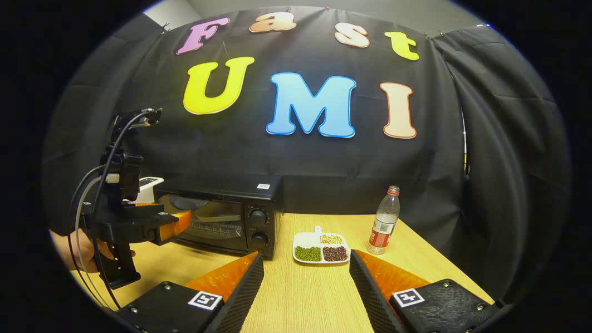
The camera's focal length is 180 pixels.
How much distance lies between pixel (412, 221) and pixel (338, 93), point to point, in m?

0.741 metres

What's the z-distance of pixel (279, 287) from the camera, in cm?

28.8 centimetres

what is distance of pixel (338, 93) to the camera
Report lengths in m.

0.643 metres

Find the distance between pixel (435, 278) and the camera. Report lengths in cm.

25.4 centimetres

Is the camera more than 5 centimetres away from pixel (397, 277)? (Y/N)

Y

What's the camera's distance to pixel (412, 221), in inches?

27.2 inches

